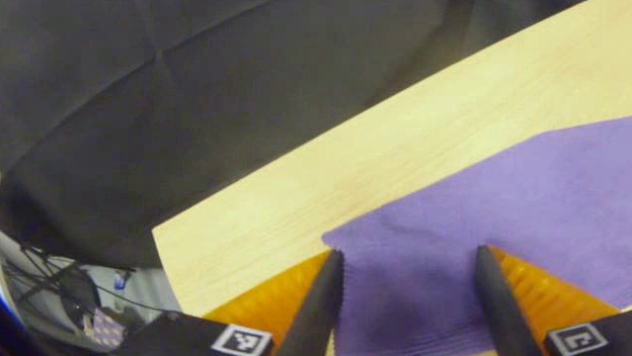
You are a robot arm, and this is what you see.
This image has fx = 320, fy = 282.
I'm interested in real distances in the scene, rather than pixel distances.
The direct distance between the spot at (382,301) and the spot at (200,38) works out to 658 millimetres.
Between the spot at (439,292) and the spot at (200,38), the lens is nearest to the spot at (439,292).
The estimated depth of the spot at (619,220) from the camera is 128 millimetres.
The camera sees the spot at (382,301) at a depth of 153 millimetres.
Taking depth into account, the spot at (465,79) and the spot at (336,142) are 131 millimetres apart.
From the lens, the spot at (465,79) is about 238 millimetres away.
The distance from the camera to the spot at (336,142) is 229 millimetres.
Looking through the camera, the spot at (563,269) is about 131 millimetres away.
